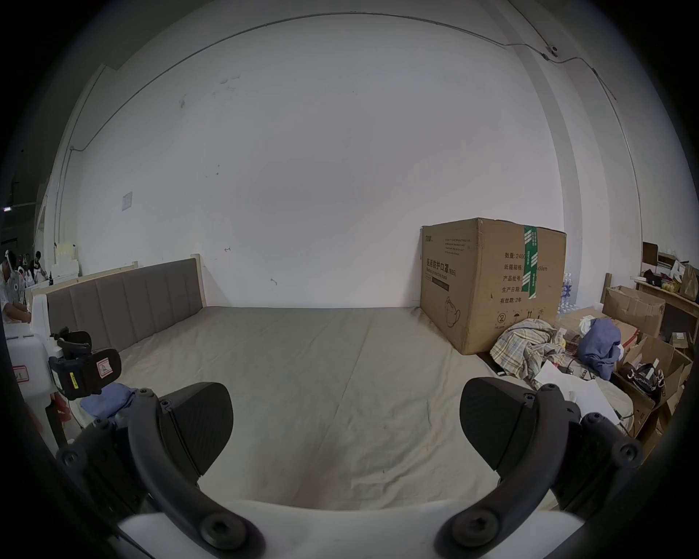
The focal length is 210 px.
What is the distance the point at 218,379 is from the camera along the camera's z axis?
0.524 metres

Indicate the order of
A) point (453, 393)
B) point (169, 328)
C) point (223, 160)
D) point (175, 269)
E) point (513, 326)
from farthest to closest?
1. point (223, 160)
2. point (175, 269)
3. point (169, 328)
4. point (513, 326)
5. point (453, 393)

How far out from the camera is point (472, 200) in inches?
43.48

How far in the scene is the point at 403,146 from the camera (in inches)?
41.69

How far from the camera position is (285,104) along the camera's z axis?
1.019m

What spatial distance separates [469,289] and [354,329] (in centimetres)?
52.6

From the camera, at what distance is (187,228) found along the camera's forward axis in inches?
47.25

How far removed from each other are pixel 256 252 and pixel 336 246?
512mm

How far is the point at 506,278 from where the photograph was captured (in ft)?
1.972

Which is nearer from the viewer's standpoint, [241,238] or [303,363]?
[303,363]

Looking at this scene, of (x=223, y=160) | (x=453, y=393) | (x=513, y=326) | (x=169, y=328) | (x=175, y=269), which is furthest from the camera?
(x=223, y=160)

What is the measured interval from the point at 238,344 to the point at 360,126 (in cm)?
134.9

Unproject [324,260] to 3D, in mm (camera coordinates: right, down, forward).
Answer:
(-147, -121, 1223)

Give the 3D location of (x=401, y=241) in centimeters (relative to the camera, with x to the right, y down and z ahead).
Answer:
(30.7, -23.2, 118.9)

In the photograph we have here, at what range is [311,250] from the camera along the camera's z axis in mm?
1215

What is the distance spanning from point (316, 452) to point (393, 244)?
3.564 ft

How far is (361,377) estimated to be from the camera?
0.585 meters

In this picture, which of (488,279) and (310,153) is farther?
(310,153)

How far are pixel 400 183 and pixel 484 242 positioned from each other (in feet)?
2.318

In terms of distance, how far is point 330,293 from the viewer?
1.259 metres

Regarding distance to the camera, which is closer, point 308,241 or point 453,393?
point 453,393

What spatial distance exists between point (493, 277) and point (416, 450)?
58.3 cm

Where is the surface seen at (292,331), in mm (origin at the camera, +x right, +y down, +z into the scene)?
(-265, 237, 917)
